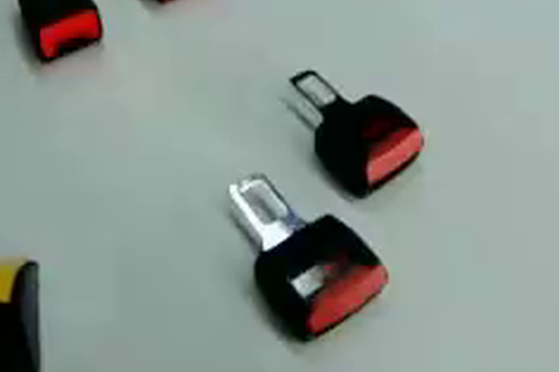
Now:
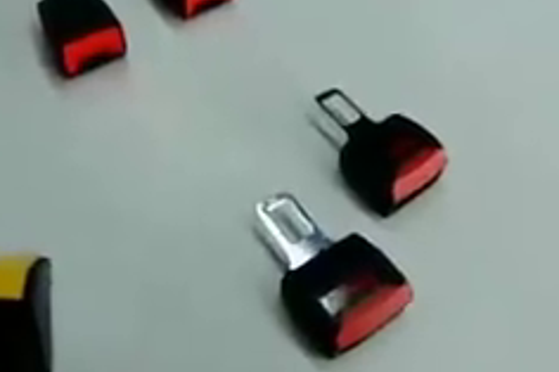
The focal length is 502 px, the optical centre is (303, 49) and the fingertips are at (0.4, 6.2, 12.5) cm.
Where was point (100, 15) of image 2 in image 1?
[78, 0]
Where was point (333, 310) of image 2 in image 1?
[306, 292]
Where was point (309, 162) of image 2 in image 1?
[283, 143]
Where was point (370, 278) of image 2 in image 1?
[344, 260]
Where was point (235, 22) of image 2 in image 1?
[212, 5]
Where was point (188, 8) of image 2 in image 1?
out of view
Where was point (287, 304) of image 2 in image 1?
[261, 287]
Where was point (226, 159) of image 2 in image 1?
[202, 142]
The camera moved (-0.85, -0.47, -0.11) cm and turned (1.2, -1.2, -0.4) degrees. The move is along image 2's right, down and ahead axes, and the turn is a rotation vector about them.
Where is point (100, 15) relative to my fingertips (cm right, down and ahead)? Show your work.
Match in image 1: (78, 0)
Lens distortion: too large to triangulate
Depth: about 31.5 cm
Right of the camera: about -13.5 cm
Down from the camera: about -2.2 cm
From the fingertips = (right, down, depth) - fingertips = (-13.5, -2.2, 31.5) - (0.4, 6.2, 12.5) = (-13.9, -8.4, 19.0) cm
Between the fingers? no
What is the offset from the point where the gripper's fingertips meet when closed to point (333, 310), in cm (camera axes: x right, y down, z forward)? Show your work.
Match in image 1: (306, 292)
Lens distortion: too large to triangulate
Depth: about 19.5 cm
Right of the camera: about 1.3 cm
Down from the camera: about 11.3 cm
From the fingertips = (right, down, depth) - fingertips = (1.3, 11.3, 19.5) - (0.4, 6.2, 12.5) = (0.9, 5.1, 7.0) cm
Between the fingers? no
